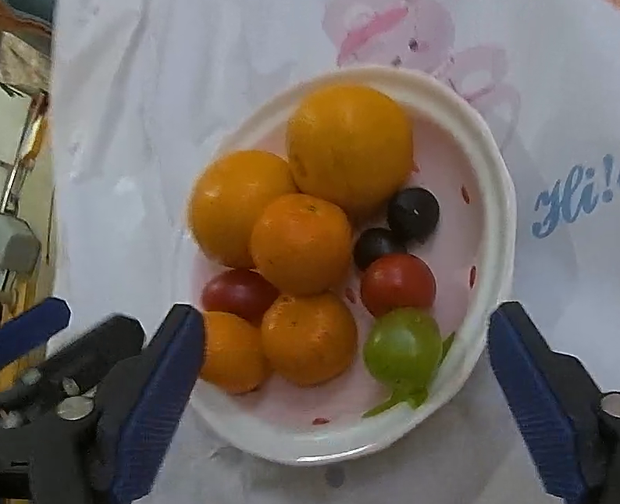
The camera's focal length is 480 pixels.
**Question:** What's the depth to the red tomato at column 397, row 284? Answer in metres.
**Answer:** 0.187 m.

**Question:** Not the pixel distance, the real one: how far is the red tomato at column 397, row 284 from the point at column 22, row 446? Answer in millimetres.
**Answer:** 146 mm.

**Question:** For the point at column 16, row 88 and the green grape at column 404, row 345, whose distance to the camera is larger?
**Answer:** The point at column 16, row 88.

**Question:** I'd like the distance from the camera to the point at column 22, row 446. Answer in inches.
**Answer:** 2.9 in.

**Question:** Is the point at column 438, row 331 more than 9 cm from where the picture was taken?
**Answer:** Yes.

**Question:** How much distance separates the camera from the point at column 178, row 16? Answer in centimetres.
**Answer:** 37.9 cm.

